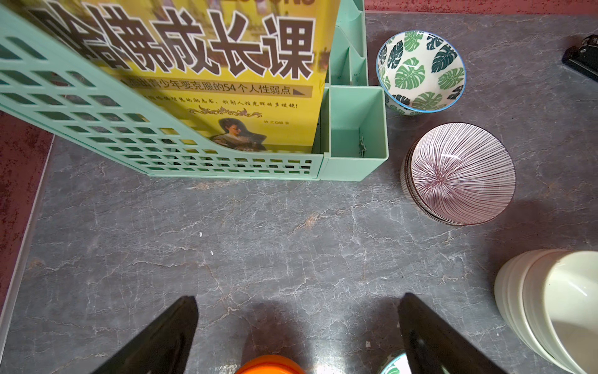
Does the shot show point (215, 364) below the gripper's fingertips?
Yes.
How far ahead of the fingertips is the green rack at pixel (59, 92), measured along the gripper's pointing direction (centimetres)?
Looks like 8.6 centimetres.
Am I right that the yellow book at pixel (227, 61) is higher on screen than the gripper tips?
Yes.
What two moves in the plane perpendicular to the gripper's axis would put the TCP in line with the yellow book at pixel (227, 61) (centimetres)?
The gripper should go 4.3 centimetres left and 9.3 centimetres up.
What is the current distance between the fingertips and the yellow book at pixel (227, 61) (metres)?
Estimated at 0.133 metres.
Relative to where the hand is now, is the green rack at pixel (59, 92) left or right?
Left.
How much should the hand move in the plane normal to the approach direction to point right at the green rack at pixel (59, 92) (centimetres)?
The alignment correction needed for the green rack at pixel (59, 92) in the tool frame is 15.6 centimetres left and 7.7 centimetres up.
